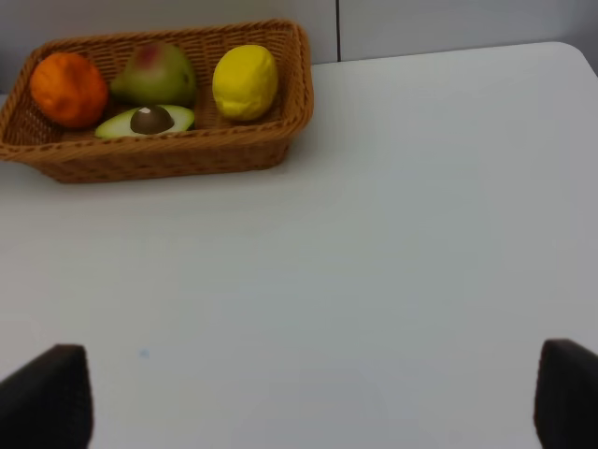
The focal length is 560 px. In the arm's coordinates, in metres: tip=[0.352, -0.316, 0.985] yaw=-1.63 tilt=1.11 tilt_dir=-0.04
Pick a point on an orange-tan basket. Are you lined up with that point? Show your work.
Orange-tan basket: pixel (169, 159)
Going straight down, the gripper lands: below the picture
Offset right in the picture ≈ -0.134 m
Offset up in the picture ≈ 0.339 m
Picture right, in the arm's axes = (cos(yaw), sin(yaw)) = (cos(-1.63), sin(-1.63)) = (-0.059, -0.998)
Picture up, in the arm's axes = (-sin(yaw), cos(yaw)) = (0.998, -0.059)
Move = offset right × picture right + offset up × picture up = -0.134 × (-0.059, -0.998) + 0.339 × (0.998, -0.059) = (0.346, 0.114) m
Target = tip + move = (0.352, -0.316) + (0.346, 0.114) = (0.698, -0.202) m
Length of the move = √(0.346² + 0.114²) = 0.364 m
Lined up (within 0.02 m)? 0.364 ≥ 0.02, so no
